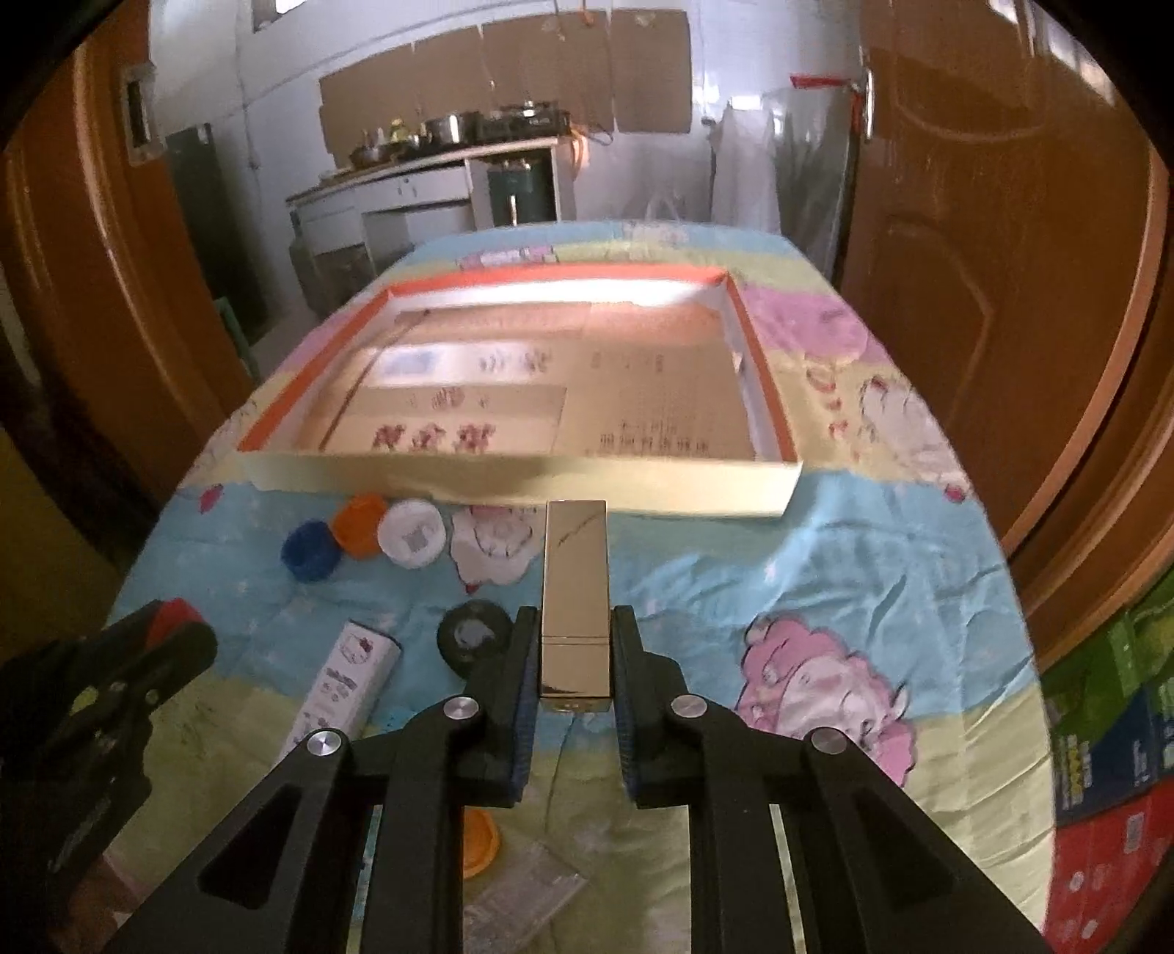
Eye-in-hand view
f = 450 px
I'm wondering whether the gold rectangular box is less wide than 1.1 inches.
A) Yes B) No
A)
Could you estimate how far the gold rectangular box is from the camera?
A) 9.9 inches B) 4.7 inches
B)
